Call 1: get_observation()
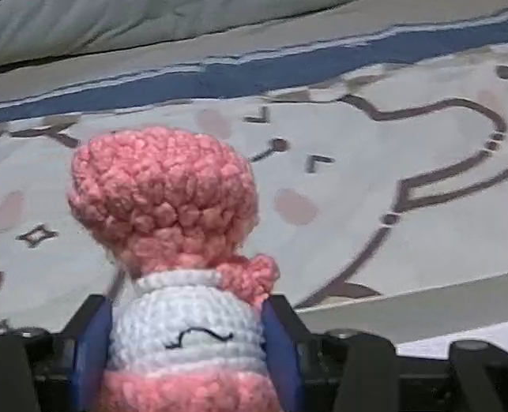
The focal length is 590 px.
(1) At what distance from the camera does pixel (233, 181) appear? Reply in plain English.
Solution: I'd estimate 148 millimeters.
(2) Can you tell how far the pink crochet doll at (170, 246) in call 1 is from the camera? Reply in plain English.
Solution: The pink crochet doll at (170, 246) in call 1 sits about 143 millimeters away.
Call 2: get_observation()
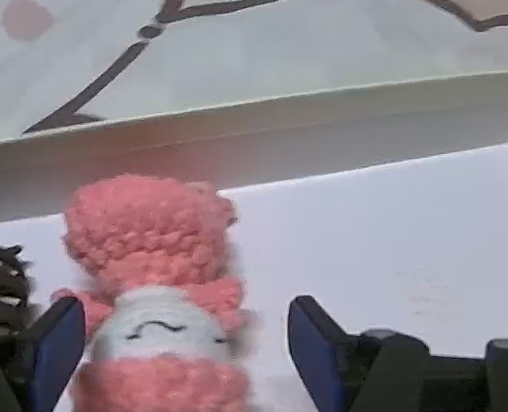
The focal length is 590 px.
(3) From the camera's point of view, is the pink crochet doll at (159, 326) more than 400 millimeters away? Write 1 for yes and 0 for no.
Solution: 0
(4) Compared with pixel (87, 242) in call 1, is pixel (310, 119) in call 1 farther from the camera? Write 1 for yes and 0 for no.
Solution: 1
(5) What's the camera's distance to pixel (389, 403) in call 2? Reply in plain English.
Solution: Depth: 76 millimeters.
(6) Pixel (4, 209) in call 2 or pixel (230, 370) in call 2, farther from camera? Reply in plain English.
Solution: My answer is pixel (4, 209) in call 2.
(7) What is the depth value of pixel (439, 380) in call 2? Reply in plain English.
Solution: Somewhere near 90 millimeters.
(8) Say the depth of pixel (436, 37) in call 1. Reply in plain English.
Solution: 621 millimeters from the camera.
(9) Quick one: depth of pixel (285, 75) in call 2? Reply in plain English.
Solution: The depth is 300 millimeters.
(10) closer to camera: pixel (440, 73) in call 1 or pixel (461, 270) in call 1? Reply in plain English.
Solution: Pixel (461, 270) in call 1, by the look of it.
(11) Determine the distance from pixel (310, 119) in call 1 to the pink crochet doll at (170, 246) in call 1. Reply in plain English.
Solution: The distance is about 426 millimeters.
